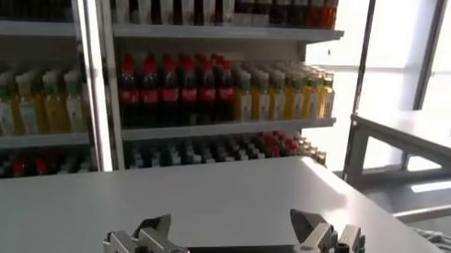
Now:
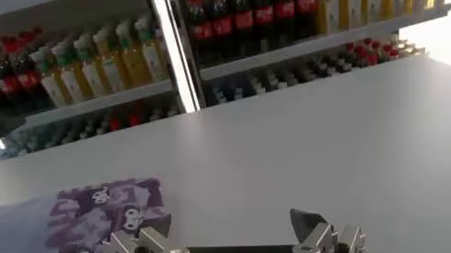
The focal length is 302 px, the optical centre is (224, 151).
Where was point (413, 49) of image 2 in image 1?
[309, 146]
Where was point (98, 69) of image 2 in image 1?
[13, 109]
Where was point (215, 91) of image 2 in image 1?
[134, 152]
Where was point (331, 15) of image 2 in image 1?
[245, 106]
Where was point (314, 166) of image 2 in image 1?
[184, 241]
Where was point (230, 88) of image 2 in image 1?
[149, 151]
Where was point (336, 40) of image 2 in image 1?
[247, 127]
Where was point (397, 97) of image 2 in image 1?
[267, 190]
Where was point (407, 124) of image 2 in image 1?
[266, 214]
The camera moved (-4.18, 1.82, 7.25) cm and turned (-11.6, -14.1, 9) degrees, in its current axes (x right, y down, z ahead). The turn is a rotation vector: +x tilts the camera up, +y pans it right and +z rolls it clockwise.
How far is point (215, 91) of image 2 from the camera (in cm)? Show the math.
Same point in image 1: (134, 152)
Lens distortion: small
Corrected for the turn = (134, 152) rotated by (11.6, 14.1, -9) degrees = (206, 99)
Parallax in x = 206 − 215 = -9 px, too small to triangulate
Depth by eye ≈ 123.6 cm
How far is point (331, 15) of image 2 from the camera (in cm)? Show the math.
Same point in image 1: (245, 106)
Lens distortion: small
Corrected for the turn = (245, 106) rotated by (11.6, 14.1, -9) degrees = (312, 27)
Parallax in x = 312 − 331 = -19 px
Pixels from centre = 312 − 224 = 88 px
Depth = (focal length × move right − pixels from centre × move ahead) ÷ parallax = (302 × (-4.18) − 88 × 7.25) ÷ (-19) = (-1262.36 − 638) ÷ (-19) = -1900.36 ÷ (-19) = 100.0 cm
